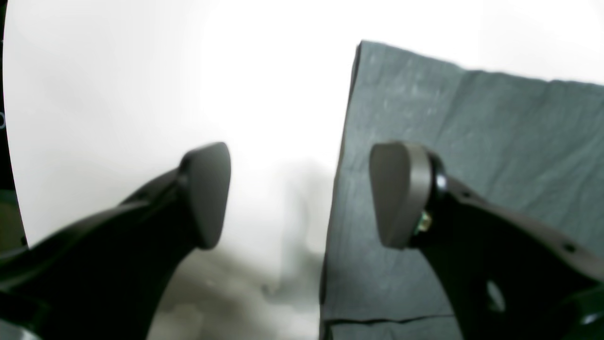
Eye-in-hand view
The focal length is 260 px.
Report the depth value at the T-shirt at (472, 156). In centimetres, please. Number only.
18.6
